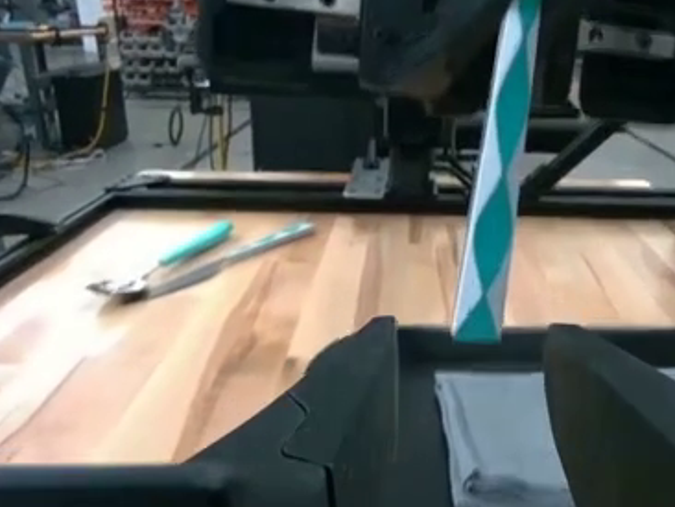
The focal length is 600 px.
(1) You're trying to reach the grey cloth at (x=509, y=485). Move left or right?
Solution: Relative to the gripper, the grey cloth at (x=509, y=485) is on the right.
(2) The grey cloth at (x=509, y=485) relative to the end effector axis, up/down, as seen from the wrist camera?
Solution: The up/down offset of the grey cloth at (x=509, y=485) from the tool axis, in the end effector's frame, is 17.6 cm down.
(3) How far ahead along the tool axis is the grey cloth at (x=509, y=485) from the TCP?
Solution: The approach depth from the fingertips to the grey cloth at (x=509, y=485) is about 15.6 cm.
